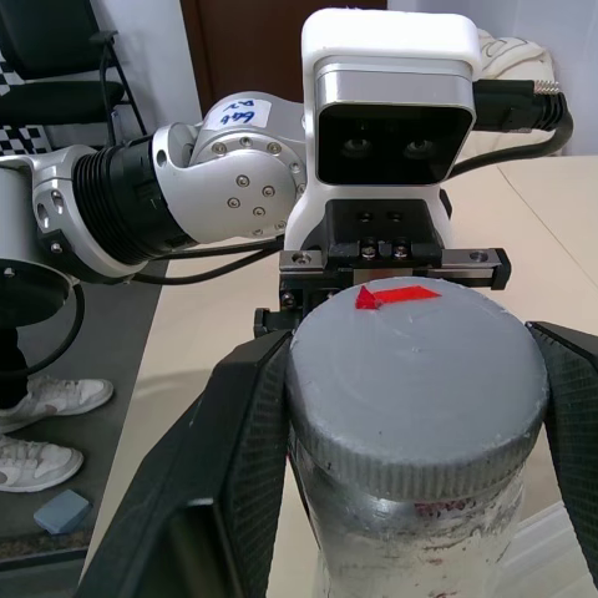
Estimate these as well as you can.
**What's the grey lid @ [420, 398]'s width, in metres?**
Around 0.045m across.

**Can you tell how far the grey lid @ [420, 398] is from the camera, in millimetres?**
That's 84mm.

